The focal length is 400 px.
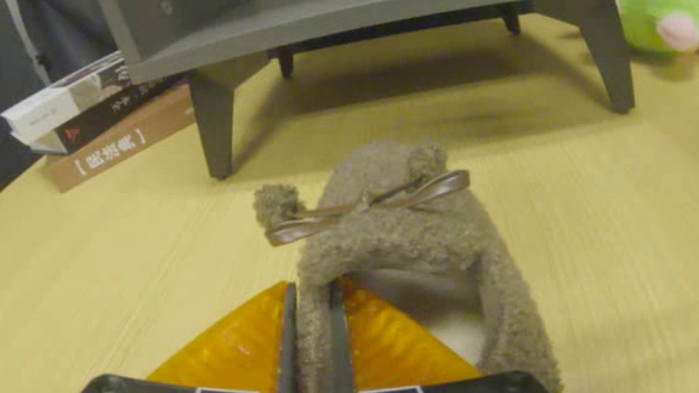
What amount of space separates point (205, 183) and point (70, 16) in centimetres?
73.0

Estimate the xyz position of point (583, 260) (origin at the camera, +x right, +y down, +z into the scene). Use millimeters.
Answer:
(123, 43, 182)

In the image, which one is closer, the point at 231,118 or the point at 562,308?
the point at 562,308

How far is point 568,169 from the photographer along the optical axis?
9.41 inches

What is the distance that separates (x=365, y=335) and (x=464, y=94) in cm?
30.5

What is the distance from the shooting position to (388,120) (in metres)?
0.350

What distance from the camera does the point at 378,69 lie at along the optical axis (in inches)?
17.79

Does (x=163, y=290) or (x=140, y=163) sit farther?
(x=140, y=163)

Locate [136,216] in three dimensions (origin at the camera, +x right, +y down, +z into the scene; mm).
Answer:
(-188, 26, 319)

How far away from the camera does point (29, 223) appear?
35.5 cm

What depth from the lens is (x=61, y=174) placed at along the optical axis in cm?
38.8

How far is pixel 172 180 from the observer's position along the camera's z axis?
358mm

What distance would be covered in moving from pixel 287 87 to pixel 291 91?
21mm

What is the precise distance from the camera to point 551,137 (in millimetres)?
270

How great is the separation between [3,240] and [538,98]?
1.961 ft

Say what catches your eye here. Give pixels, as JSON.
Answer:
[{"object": "green plush toy", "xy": [670, 18]}]

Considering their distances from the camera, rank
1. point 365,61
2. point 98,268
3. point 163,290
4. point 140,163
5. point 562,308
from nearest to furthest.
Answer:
point 562,308 < point 163,290 < point 98,268 < point 140,163 < point 365,61

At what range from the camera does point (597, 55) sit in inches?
9.45
